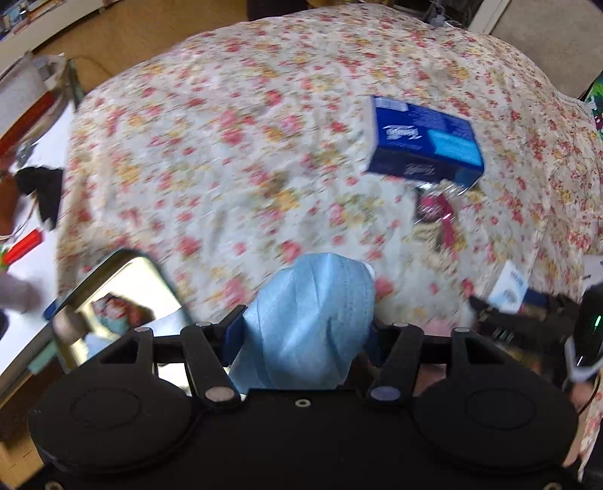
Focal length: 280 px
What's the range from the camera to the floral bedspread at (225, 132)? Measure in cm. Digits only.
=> 31.8
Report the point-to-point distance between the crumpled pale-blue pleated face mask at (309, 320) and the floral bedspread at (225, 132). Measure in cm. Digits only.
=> 28.7
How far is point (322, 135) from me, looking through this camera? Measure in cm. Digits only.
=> 33.8
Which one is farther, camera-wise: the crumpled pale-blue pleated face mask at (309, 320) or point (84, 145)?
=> point (84, 145)
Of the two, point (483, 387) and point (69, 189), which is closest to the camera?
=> point (483, 387)
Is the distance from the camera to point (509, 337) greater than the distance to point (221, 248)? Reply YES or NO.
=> NO
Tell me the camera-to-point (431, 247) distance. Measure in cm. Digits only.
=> 29.2
